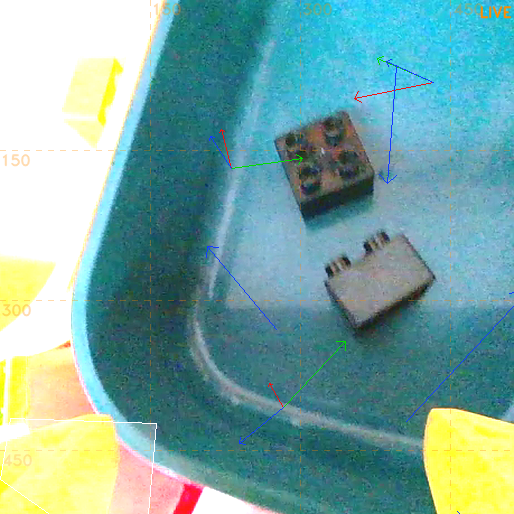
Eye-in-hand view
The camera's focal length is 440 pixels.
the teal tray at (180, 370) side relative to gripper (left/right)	left
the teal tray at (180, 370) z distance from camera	172 mm
